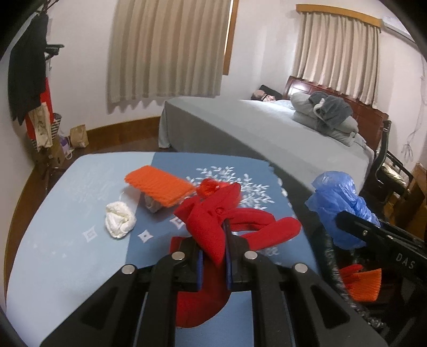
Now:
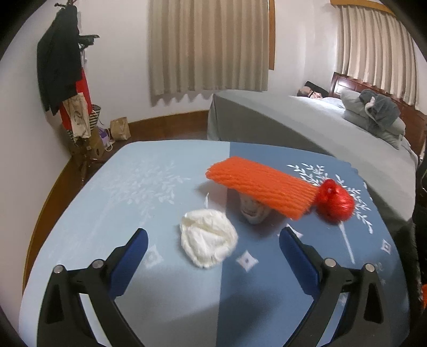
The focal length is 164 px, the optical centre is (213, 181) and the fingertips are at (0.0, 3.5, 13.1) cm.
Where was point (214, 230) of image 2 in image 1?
[118, 212]
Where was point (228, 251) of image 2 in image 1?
[128, 227]
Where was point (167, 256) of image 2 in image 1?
[99, 233]
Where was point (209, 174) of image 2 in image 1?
[126, 179]
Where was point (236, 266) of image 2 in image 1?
[137, 239]
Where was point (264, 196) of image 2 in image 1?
[150, 192]
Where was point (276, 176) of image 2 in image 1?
[165, 179]
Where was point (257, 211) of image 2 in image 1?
[151, 203]
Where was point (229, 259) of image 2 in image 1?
[134, 234]
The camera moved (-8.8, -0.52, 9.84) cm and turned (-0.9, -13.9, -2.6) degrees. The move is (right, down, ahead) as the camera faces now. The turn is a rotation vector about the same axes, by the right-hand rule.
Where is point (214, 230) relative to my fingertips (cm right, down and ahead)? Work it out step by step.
Match in image 1: (118, 212)
Lens distortion: too large to triangulate
Estimated depth ≈ 14.1 cm
Right of the camera = (x - centre x) × depth / focal length = (214 - 213) × 14.1 / 164 = 0.1 cm
Down from the camera = (y - centre y) × depth / focal length = (230 - 181) × 14.1 / 164 = 4.2 cm
Offset = (right, down, depth) - fingertips = (0.1, 4.2, 14.1) - (0.0, 3.5, 13.1) = (0.1, 0.7, 1.0) cm
Between the fingers? maybe
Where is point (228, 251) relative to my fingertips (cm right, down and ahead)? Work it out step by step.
Match in image 1: (128, 227)
Lens distortion: too large to triangulate
Estimated depth ≈ 14.2 cm
Right of the camera ≈ 1.5 cm
Down from the camera ≈ 6.5 cm
Offset = (right, down, depth) - fingertips = (1.5, 6.5, 14.2) - (0.0, 3.5, 13.1) = (1.5, 3.0, 1.1) cm
Between the fingers? no
